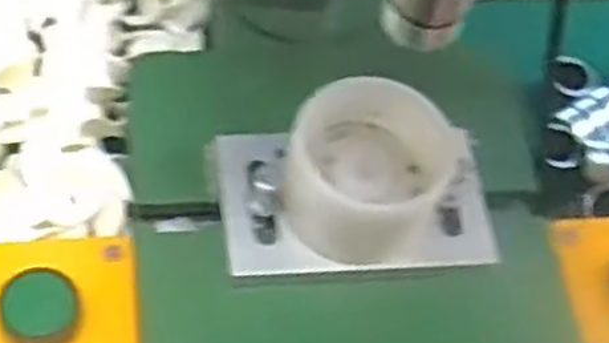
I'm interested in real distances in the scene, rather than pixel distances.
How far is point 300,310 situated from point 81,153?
0.383ft

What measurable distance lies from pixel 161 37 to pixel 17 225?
0.118 m

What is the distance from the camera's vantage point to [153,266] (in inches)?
13.40

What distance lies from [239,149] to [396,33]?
0.108 meters

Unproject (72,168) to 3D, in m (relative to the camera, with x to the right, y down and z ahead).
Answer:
(-0.097, -0.002, 0.384)

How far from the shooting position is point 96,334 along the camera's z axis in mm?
322

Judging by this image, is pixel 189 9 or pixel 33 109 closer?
pixel 33 109

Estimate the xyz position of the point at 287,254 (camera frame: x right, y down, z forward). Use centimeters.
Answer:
(-0.6, 3.0, 34.2)

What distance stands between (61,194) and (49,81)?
65 mm

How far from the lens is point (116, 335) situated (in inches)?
12.73

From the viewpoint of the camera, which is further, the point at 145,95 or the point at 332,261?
the point at 145,95

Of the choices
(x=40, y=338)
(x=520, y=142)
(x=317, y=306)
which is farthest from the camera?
(x=520, y=142)

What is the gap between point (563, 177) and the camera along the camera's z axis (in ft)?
1.391

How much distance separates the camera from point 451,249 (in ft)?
1.152

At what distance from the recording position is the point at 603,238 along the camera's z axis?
37.5 centimetres

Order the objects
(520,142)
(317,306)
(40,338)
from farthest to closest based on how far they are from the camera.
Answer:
(520,142), (317,306), (40,338)

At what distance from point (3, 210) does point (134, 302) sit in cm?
8.5

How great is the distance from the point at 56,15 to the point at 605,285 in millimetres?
274

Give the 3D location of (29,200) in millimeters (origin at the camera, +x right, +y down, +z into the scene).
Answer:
(-114, 12, 379)

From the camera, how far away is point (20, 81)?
1.322ft

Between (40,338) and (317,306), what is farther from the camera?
(317,306)

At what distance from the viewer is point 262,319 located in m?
0.341

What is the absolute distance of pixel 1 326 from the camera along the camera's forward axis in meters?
0.315
